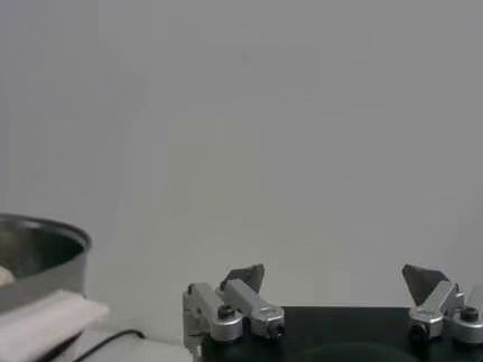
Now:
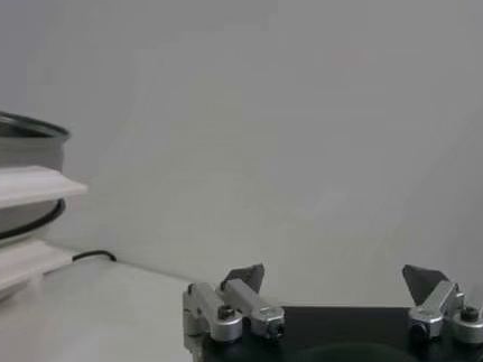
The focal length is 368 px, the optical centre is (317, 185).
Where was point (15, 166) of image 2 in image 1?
[38, 299]
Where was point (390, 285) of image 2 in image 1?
hidden
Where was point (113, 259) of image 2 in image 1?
[142, 336]
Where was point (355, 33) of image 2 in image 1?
[362, 93]
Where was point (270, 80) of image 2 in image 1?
[282, 146]
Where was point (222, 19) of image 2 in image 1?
[229, 91]
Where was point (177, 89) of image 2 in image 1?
[191, 162]
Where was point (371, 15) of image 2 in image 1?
[376, 74]
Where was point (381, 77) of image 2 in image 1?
[393, 135]
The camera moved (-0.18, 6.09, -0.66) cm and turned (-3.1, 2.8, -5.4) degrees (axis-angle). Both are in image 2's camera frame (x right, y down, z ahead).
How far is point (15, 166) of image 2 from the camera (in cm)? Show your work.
Same point in image 1: (38, 299)
Lens distortion: small
With the camera's turn undone = (38, 299) rotated by (3.1, -2.8, 5.4) degrees = (4, 254)
Disparity in y = 254 − 166 = 88 px
Pixels from centre = 254 − 185 = 69 px
Depth = (focal length × move down − pixels from centre × move ahead) / disparity = (368 × 6.09 − 69 × (-0.66)) / 88 = (2241.12 − (-45.54)) / 88 = 2286.66 / 88 = 26.0 cm
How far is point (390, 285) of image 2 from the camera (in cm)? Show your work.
Same point in image 1: hidden, so can't triangulate
Depth ≈ 53.9 cm
